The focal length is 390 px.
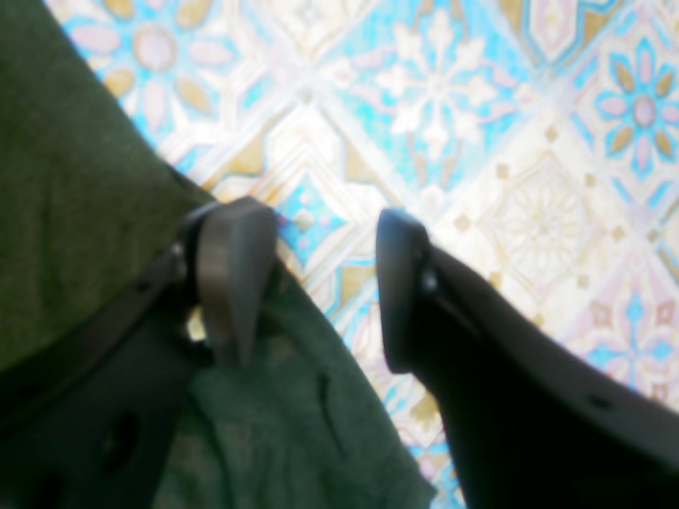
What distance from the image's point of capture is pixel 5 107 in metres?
0.13

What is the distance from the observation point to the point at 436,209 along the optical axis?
0.602ft

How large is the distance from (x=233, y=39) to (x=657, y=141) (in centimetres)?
23.0

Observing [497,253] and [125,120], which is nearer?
[125,120]

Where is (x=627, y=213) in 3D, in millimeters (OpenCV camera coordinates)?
(154, -22, 220)

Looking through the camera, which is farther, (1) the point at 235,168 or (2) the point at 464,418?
(1) the point at 235,168

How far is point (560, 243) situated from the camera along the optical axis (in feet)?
0.68

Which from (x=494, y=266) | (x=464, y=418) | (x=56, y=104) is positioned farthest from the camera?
(x=494, y=266)

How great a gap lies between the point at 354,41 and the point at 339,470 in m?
0.19

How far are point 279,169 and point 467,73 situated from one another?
10.1cm

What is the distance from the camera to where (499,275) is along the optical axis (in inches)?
7.68

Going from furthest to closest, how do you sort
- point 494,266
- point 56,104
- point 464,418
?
point 494,266 → point 56,104 → point 464,418

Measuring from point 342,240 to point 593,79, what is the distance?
16.0cm

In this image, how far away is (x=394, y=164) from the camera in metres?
0.18

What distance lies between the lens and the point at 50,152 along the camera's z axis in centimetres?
13.5

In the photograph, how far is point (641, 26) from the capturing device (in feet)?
0.72

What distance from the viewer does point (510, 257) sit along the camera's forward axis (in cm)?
19.7

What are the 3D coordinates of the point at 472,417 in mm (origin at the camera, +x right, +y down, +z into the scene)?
(25, 31, 75)

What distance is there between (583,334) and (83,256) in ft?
0.79

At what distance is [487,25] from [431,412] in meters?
0.18

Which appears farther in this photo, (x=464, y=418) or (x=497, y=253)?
(x=497, y=253)

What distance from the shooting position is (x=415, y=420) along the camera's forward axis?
0.598ft

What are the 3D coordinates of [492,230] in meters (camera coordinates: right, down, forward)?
(0.073, -0.012, 0.193)
